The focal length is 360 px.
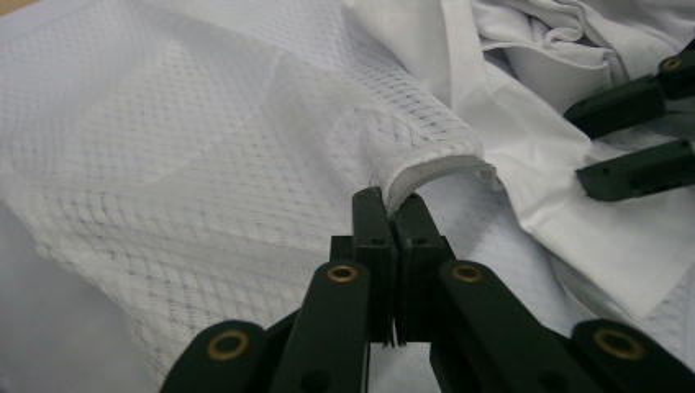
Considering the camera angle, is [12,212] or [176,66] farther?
[176,66]

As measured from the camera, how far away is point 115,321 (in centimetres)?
14.4

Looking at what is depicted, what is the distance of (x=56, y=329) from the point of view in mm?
142

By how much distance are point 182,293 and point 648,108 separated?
22.0cm

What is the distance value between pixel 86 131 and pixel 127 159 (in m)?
0.033

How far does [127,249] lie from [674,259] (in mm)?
229

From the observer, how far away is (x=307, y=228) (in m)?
0.165

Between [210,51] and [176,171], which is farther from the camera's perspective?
[210,51]

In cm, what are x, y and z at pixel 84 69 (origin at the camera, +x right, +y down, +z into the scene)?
(-16.8, -8.1, 22.5)

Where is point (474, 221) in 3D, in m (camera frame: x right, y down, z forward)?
(0.061, 0.012, 0.171)

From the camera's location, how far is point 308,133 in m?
0.180

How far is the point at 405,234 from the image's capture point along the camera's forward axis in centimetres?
7.9

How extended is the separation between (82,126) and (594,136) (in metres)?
0.276

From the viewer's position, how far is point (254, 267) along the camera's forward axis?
153mm

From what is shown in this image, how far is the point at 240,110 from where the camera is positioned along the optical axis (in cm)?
20.7

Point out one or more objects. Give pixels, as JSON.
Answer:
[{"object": "flat mesh cloth", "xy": [189, 154]}]

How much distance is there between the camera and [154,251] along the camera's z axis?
0.149 m

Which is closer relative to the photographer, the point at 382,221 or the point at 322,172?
the point at 382,221
